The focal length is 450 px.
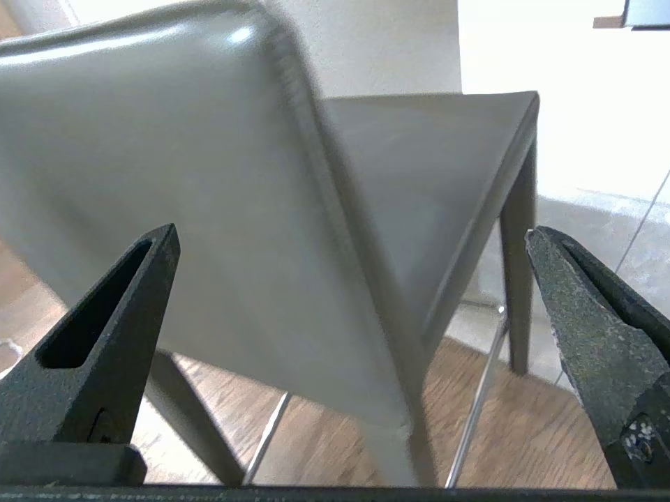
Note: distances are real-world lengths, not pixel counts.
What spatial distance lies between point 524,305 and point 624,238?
51.1 cm

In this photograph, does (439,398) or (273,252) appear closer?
(273,252)

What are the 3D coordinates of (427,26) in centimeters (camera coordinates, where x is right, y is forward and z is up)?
(21.3, 104.5, 52.1)

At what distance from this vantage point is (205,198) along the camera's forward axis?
178mm

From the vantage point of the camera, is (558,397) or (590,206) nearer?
(558,397)

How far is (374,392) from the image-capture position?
0.246 m

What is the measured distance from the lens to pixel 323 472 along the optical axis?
31.50 inches

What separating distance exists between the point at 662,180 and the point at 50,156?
1366 millimetres

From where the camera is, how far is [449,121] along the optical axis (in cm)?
48.6

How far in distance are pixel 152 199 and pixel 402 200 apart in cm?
24.0

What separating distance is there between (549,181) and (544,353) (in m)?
0.581

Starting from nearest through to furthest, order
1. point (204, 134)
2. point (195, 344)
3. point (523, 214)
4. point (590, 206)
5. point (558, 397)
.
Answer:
point (204, 134), point (195, 344), point (523, 214), point (558, 397), point (590, 206)

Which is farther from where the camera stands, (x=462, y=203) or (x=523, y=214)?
(x=523, y=214)

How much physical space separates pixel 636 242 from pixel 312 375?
1.045 metres

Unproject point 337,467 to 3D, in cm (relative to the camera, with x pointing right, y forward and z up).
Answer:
(0.4, 80.1, -38.9)

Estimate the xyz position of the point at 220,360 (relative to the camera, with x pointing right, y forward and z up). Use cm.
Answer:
(-8.0, 31.2, -7.7)

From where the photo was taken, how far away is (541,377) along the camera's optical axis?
84.0cm

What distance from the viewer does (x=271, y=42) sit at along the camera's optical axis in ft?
0.426

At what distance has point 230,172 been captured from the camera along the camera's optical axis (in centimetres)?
16.1

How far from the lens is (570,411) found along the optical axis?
0.784m

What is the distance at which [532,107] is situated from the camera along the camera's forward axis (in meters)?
0.493

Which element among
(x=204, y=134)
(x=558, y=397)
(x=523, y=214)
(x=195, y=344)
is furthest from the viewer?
(x=558, y=397)

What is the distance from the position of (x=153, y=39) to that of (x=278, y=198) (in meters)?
0.064
